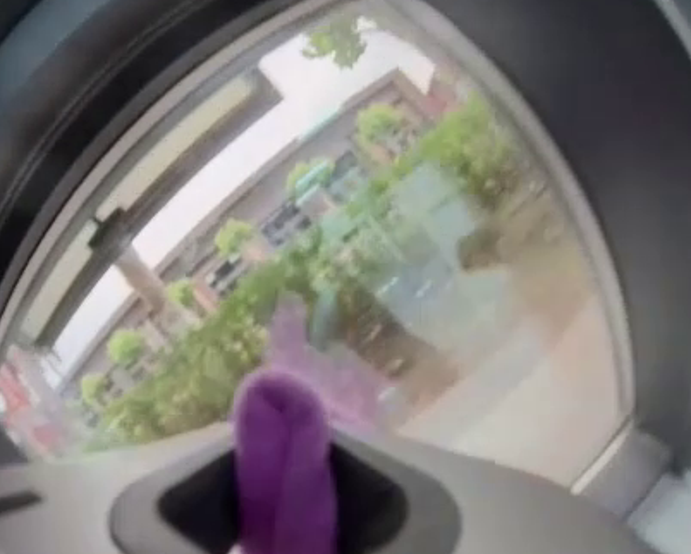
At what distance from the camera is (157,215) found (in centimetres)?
13.4

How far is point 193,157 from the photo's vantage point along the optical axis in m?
0.14

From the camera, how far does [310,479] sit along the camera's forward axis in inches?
2.91

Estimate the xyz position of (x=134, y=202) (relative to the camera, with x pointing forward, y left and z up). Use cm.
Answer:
(12.9, 13.1, 5.2)

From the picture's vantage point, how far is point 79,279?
0.12 meters

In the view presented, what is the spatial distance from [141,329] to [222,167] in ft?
0.41

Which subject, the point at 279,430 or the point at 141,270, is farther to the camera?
the point at 141,270

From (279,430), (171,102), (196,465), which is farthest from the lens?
(171,102)

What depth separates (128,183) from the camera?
125mm

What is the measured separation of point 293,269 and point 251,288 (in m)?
0.03

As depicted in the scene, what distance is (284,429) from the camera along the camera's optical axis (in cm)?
7.9

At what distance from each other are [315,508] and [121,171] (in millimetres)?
207

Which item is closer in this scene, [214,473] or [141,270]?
[214,473]

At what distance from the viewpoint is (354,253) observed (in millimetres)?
167

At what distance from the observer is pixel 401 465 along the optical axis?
0.220 feet

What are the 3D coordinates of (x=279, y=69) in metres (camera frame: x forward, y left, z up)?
(0.141, 0.035, 0.134)

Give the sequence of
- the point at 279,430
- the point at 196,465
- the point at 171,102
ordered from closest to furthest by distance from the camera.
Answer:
the point at 196,465 → the point at 279,430 → the point at 171,102

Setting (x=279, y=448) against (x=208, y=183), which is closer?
(x=279, y=448)

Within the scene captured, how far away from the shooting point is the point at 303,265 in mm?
161

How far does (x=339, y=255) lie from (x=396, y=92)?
0.383 ft

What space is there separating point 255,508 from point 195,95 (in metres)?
0.22

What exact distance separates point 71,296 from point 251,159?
0.549 ft

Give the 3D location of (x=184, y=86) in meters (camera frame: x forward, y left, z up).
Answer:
(0.119, 0.089, 0.119)
